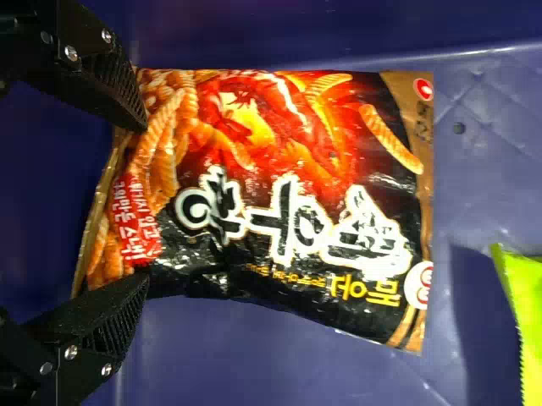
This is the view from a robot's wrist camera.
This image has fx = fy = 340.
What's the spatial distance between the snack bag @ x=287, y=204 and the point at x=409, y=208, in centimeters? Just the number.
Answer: 6.3
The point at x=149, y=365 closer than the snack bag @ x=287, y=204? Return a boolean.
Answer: false
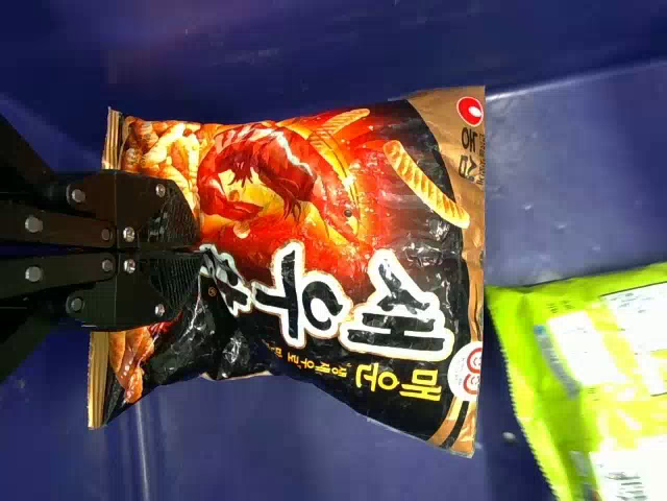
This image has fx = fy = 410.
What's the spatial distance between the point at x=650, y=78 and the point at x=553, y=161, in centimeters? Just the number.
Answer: 8.0
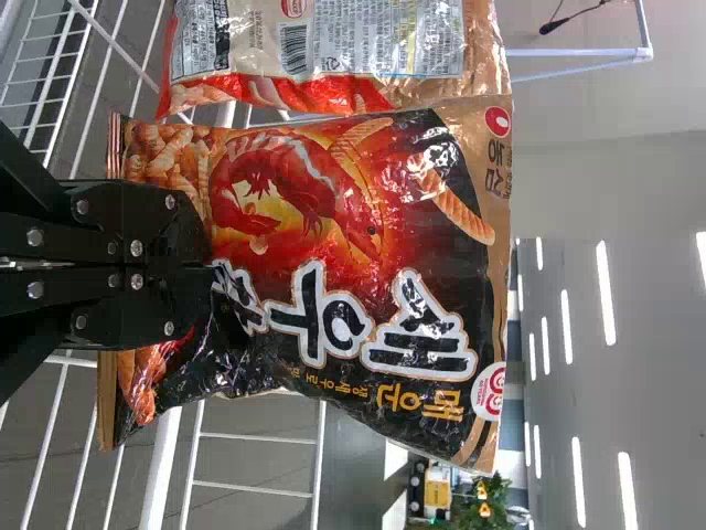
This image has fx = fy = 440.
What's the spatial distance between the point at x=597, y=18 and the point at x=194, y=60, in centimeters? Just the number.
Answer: 158.9
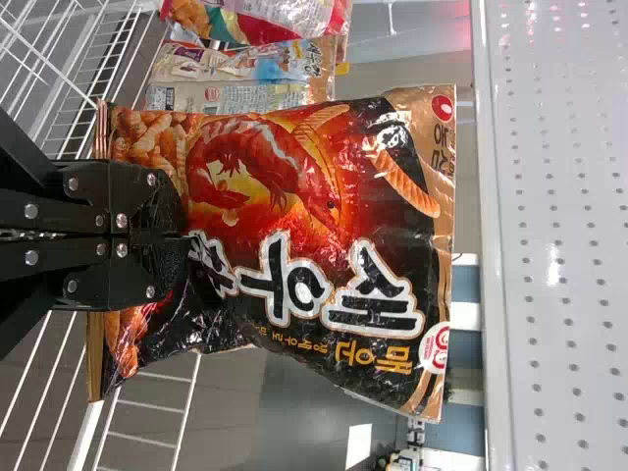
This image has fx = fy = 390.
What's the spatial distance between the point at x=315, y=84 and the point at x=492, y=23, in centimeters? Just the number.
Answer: 21.0
